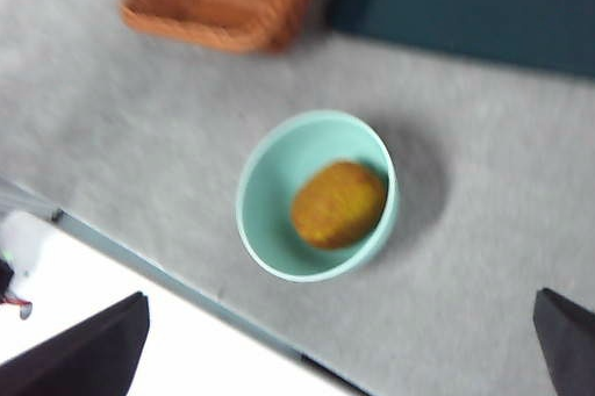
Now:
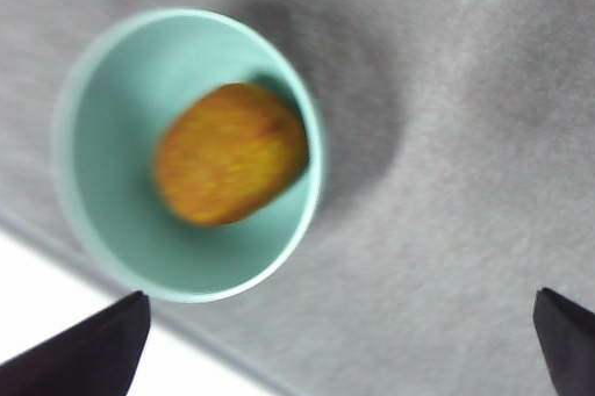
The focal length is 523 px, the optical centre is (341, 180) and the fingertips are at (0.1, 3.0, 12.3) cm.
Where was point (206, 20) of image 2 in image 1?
[335, 118]
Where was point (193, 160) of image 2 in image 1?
[316, 198]
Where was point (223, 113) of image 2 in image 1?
[337, 170]
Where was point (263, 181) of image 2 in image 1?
[358, 211]
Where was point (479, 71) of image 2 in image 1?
[494, 151]
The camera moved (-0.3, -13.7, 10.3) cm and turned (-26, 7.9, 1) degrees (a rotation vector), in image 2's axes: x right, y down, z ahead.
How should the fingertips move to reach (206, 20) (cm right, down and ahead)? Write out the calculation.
Same point in image 1: (335, 118)
Lens distortion: small
With the camera's turn undone = (335, 118) rotated by (26, -7.9, -1) degrees = (249, -159)
Disparity in y = -159 − 20 = -179 px
Pixels from centre = -159 − 180 = -339 px
Depth = (focal length × move down − pixels from centre × move ahead) ÷ disparity = (523 × (-13.7) − (-339) × 10.3) ÷ (-179) = (-7165.1 − (-3491.7)) ÷ (-179) = -3673.4 ÷ (-179) = 20.5 cm
Right of the camera = (x − centre x) × depth ÷ focal length = (206 − 341) × 20.5 ÷ 523 = -5.3 cm
Down from the camera = (y − centre y) × depth ÷ focal length = (20 − 180) × 20.5 ÷ 523 = -6.3 cm
Offset = (right, down, depth) − fingertips = (-5.3, -6.3, 20.5) − (0.1, 3.0, 12.3) = (-5.4, -9.3, 8.2) cm
Between the fingers? no
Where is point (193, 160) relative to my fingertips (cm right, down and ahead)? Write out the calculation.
Same point in image 1: (316, 198)
Lens distortion: small
With the camera's turn undone = (316, 198) rotated by (26, -7.9, -1) degrees = (234, -54)
Disparity in y = -54 − 160 = -214 px
Pixels from centre = -54 − 180 = -234 px
Depth = (focal length × move down − pixels from centre × move ahead) ÷ disparity = (523 × (-13.7) − (-234) × 10.3) ÷ (-214) = (-7165.1 − (-2410.2)) ÷ (-214) = -4754.9 ÷ (-214) = 22.2 cm
Right of the camera = (x − centre x) × depth ÷ focal length = (193 − 341) × 22.2 ÷ 523 = -6.3 cm
Down from the camera = (y − centre y) × depth ÷ focal length = (160 − 180) × 22.2 ÷ 523 = -0.8 cm
Offset = (right, down, depth) − fingertips = (-6.3, -0.8, 22.2) − (0.1, 3.0, 12.3) = (-6.4, -3.8, 9.9) cm
Between the fingers? no
